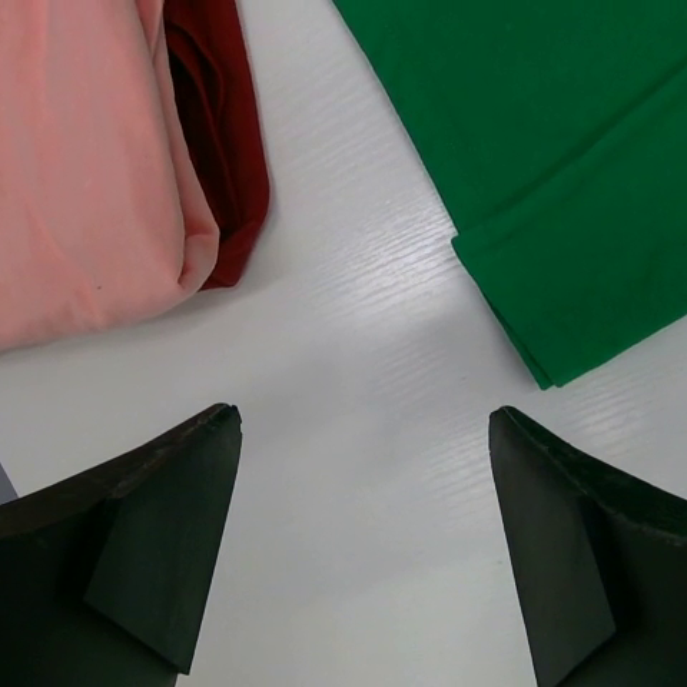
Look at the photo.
Operator: Which way does the green t-shirt at pixel column 627, row 153 travel if it's shoved outward, away from the photo's middle, right or left?
(A) right (B) left
Robot: (A) right
Operator: Suppose a toy car drives from the pink cloth at pixel column 67, row 218 straight to the photo's right side. Does it have to cross the middle of the photo?
(A) no (B) yes
Robot: (B) yes
Operator: Which side of the image centre is crowded by the pink cloth at pixel column 67, row 218, left or right?
(A) right (B) left
Robot: (B) left
